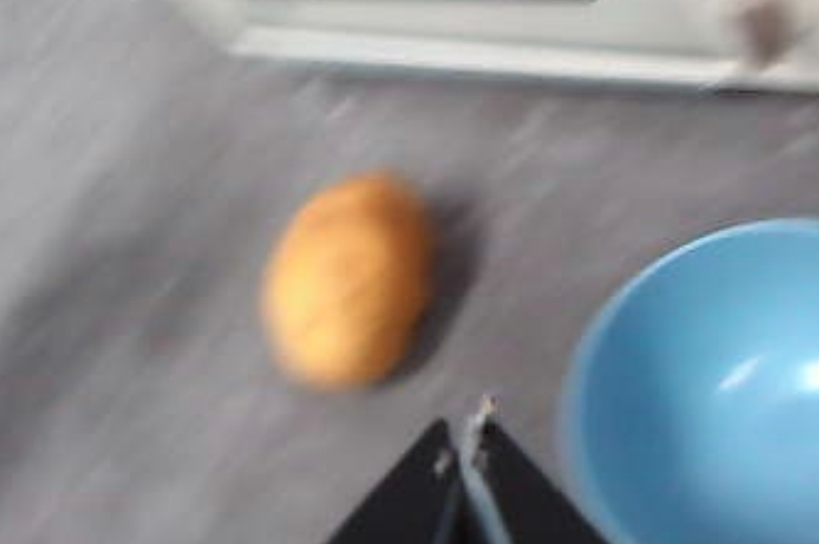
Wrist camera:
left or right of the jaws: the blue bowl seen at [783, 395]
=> The blue bowl is positioned to the gripper's right.
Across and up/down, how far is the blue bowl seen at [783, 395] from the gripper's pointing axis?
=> The alignment correction needed for the blue bowl seen at [783, 395] in the gripper's own frame is 10.8 centimeters to the right and 11.4 centimeters down.
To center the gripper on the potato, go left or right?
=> Aligning the TCP with the potato requires a shift to the left.
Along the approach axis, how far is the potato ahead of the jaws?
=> The approach-axis offset between the TCP and the potato is 28.7 centimeters.
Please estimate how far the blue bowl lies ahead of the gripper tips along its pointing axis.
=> The remaining forward travel before the fingers are even with the blue bowl is 21.3 centimeters.
